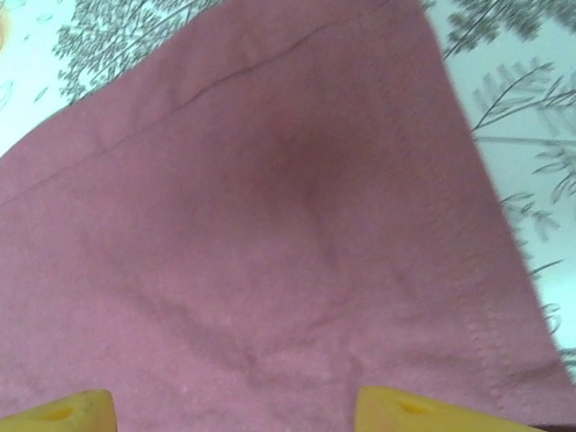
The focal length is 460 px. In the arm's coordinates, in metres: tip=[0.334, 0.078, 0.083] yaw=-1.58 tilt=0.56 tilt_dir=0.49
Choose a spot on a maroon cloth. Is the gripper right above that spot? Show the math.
Maroon cloth: pixel (258, 230)
Going straight down, the gripper lands at: (290, 345)
Error right in the image ≈ -0.010 m
Error up in the image ≈ 0.041 m
Image right, in the arm's axes = (cos(yaw), sin(yaw)) = (cos(-1.58), sin(-1.58)) = (-0.009, -1.000)
Image up, in the arm's axes = (-sin(yaw), cos(yaw)) = (1.000, -0.009)
Move = error right * image right + error up * image up = -0.010 * (-0.009, -1.000) + 0.041 * (1.000, -0.009) = (0.041, 0.010) m
Target = tip + move = (0.334, 0.078) + (0.041, 0.010) = (0.375, 0.088) m
Distance to move = sqrt(0.041^2 + 0.010^2) = 0.042 m
Lined up (within 0.02 m)? 0.042 >= 0.02, so no
